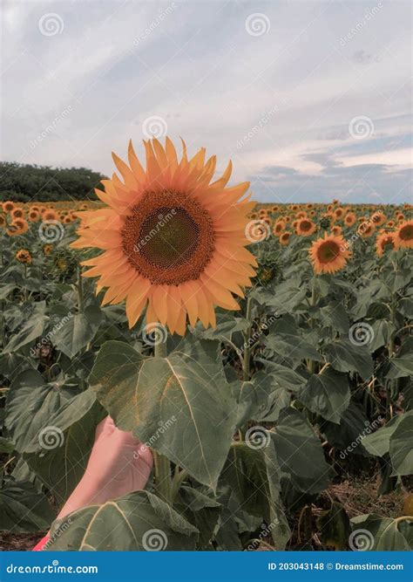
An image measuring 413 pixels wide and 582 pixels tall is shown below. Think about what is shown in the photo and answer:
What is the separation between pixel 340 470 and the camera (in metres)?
3.88

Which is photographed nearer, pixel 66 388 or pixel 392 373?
pixel 66 388

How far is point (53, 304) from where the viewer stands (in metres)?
3.46

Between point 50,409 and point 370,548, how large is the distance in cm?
131

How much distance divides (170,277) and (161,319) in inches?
4.6

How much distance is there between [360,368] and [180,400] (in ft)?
8.69

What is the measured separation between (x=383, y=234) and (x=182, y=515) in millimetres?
5900

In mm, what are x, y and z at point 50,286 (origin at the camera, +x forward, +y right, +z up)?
(4211, -1222, 34)

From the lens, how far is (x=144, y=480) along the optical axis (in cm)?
147

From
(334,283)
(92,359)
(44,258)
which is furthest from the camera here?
(44,258)

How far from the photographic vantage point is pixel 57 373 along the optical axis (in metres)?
4.60

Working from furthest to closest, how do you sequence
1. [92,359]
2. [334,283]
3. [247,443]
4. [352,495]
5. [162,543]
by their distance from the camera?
[334,283]
[352,495]
[92,359]
[247,443]
[162,543]

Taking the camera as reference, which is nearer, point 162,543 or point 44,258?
point 162,543

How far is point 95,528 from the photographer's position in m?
1.20

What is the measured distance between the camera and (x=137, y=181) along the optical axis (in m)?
1.30

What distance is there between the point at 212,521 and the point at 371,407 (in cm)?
307

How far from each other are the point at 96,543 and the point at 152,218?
76 centimetres

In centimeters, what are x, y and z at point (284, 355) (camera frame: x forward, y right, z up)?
(256, 37, -31)

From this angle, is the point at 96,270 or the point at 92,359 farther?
the point at 92,359

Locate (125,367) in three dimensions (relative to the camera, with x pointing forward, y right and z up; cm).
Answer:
(122, -18, -17)

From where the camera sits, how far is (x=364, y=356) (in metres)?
3.61

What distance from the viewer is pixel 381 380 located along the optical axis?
436 cm

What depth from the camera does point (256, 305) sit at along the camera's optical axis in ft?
11.2
